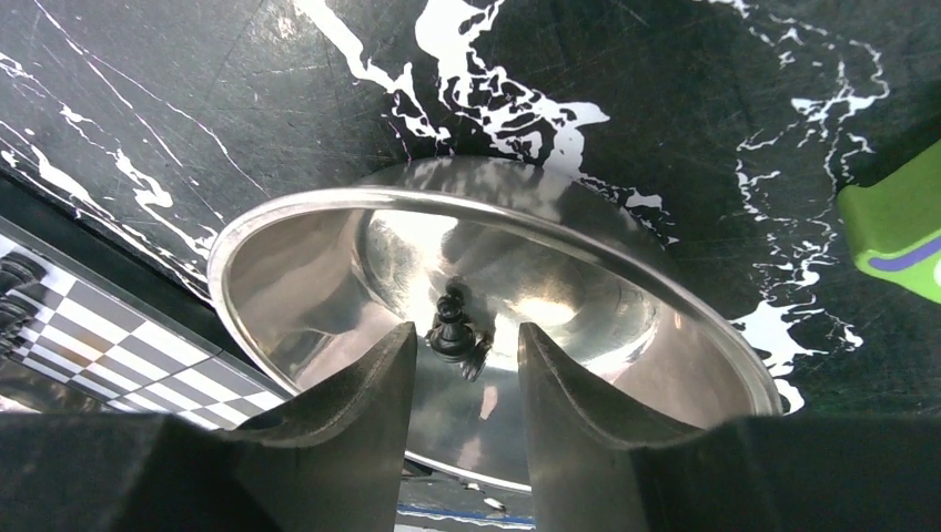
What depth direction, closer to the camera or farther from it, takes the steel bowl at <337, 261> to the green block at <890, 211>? closer
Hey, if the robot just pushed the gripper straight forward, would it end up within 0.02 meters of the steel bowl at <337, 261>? No
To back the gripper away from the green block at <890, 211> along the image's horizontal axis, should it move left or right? left
